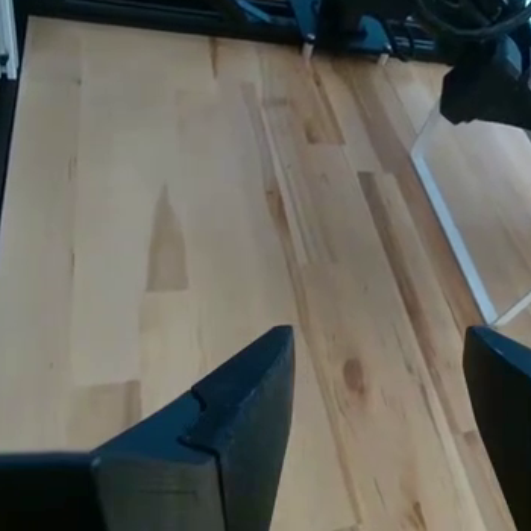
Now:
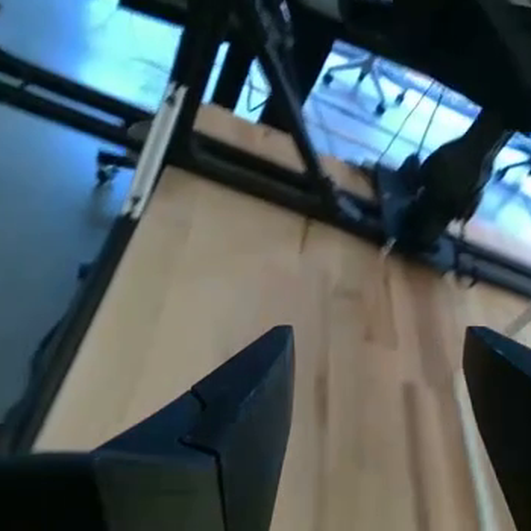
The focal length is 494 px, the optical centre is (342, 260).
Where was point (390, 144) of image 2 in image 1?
out of view
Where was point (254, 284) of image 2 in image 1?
[172, 117]
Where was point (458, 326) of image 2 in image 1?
[406, 108]
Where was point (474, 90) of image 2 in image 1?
moved
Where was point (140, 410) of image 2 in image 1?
[88, 264]
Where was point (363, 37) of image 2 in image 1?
moved
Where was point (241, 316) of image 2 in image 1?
[168, 151]
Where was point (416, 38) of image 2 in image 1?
moved
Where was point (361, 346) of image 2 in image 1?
[306, 150]
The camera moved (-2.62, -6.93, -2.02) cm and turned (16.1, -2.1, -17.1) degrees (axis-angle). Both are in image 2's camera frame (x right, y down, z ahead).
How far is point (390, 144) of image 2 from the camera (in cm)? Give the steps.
In image 1: out of view, so can't triangulate
Estimated depth ~ 297.2 cm
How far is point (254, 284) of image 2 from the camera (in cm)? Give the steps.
In image 1: (172, 117)
Lens distortion: small
Corrected for the turn = (172, 117) rotated by (-16.1, 2.1, 17.1) degrees = (226, 221)
Parallax in y = 221 - 284 = -63 px
Pixels from centre = 221 - 260 = -39 px
Depth = (focal length * move down - pixels from centre * move ahead) / parallax = (494 * (-6.93) - (-39) * (-2.02)) / (-63) = (-3423.42 - 78.78) / (-63) = -3502.2 / (-63) = 55.6 cm
